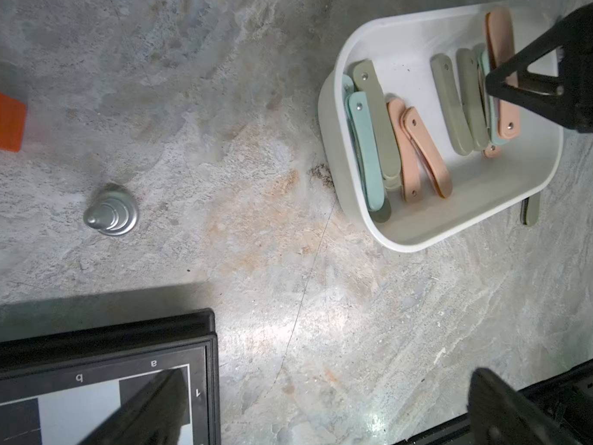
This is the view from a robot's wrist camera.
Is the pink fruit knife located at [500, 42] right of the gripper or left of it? The answer is right.
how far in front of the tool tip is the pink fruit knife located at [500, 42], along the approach 0.221 m.
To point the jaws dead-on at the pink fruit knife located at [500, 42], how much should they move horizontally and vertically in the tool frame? Move 0.150 m to the right and 0.100 m up.
